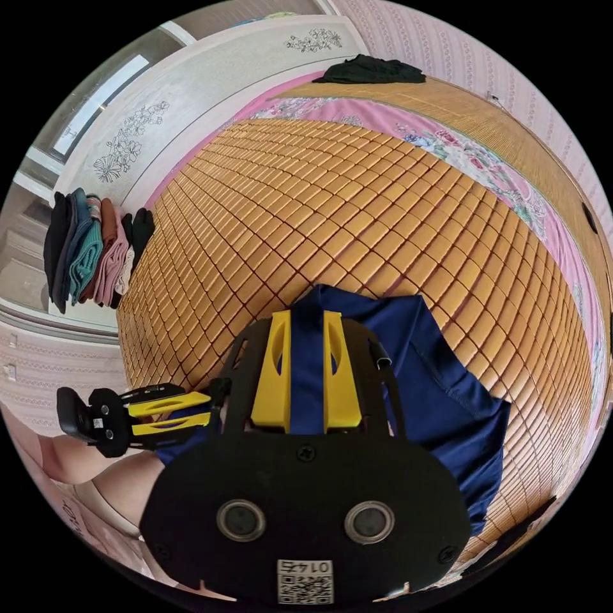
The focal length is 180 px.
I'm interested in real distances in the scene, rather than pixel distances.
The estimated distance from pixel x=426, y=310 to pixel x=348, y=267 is 88 millimetres.
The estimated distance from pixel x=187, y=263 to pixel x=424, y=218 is 357 millimetres.
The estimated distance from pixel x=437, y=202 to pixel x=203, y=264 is 339 millimetres.
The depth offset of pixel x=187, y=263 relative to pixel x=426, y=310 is 116 millimetres.
